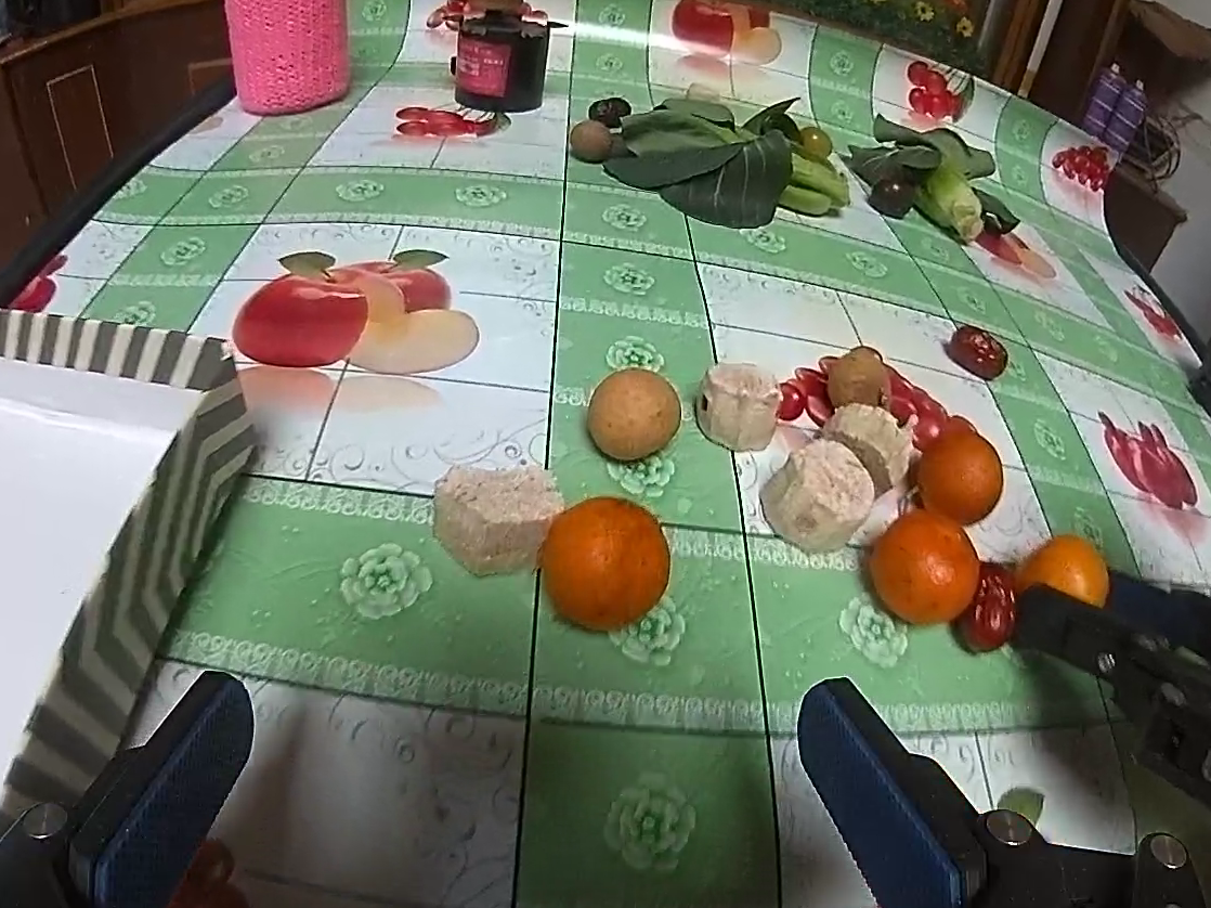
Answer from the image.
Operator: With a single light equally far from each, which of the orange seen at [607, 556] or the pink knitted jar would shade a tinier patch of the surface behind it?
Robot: The orange.
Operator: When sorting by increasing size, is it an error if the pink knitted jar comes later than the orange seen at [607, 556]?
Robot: No.
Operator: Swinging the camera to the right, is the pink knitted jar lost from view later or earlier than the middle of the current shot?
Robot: Earlier.
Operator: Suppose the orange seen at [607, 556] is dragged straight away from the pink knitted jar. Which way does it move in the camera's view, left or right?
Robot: Right.
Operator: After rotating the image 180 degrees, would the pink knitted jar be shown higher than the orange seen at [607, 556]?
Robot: No.
